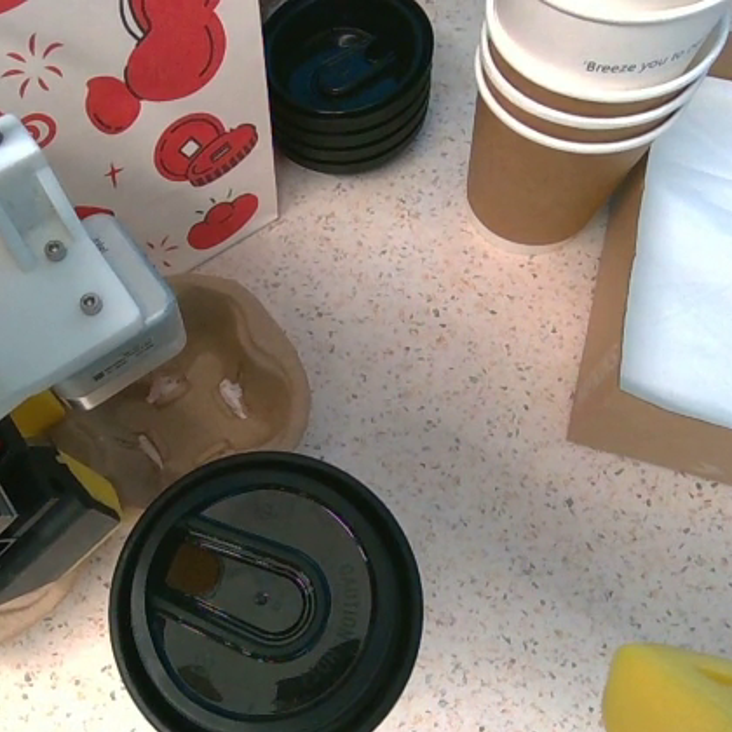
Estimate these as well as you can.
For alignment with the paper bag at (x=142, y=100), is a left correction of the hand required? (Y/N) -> Y
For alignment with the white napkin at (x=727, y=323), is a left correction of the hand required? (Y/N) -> N
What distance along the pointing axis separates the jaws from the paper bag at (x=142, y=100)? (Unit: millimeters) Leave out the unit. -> 220
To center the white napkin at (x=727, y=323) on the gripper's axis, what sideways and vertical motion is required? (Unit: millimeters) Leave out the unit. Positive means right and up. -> (201, -21)
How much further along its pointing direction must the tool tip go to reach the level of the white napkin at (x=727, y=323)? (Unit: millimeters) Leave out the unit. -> 225
